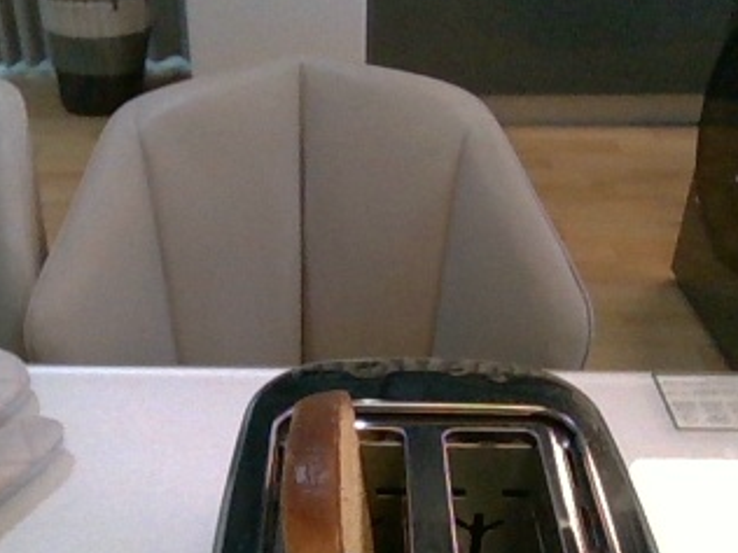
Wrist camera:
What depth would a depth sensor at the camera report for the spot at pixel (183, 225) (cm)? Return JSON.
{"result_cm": 85.1}

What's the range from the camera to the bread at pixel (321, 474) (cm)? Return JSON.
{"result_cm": 28.1}

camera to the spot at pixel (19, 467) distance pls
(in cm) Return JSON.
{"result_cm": 58.3}

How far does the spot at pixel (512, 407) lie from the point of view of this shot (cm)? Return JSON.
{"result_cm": 38.4}

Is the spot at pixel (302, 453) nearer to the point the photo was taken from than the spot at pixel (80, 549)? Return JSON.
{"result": true}

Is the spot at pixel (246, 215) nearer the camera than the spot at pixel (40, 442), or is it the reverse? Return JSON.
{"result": "spot at pixel (40, 442)"}

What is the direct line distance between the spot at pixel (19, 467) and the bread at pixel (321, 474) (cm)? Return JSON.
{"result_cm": 37.5}

